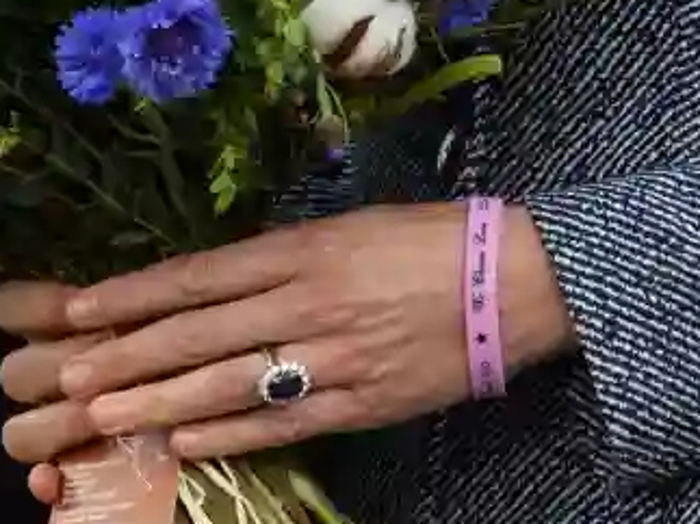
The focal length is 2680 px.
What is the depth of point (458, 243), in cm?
88.6
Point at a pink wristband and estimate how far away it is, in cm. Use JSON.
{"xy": [484, 297], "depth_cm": 87.9}
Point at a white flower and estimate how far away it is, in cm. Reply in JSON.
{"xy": [352, 14], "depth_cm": 80.3}
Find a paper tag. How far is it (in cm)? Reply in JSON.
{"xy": [115, 496], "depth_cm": 89.5}
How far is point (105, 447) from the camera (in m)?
0.914
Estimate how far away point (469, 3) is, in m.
0.851
